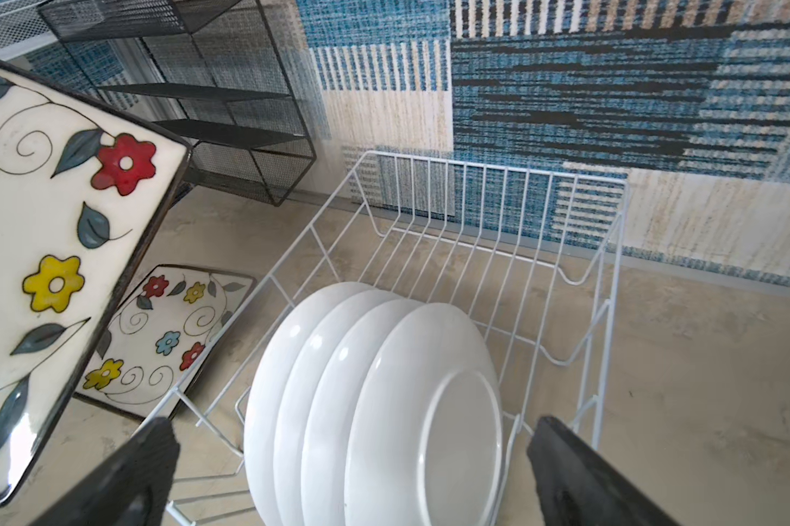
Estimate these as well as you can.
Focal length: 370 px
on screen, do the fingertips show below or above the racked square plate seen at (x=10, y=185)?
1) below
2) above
1
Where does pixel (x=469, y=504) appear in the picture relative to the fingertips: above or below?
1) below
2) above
1
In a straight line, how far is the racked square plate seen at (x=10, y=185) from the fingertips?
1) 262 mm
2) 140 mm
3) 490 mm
1
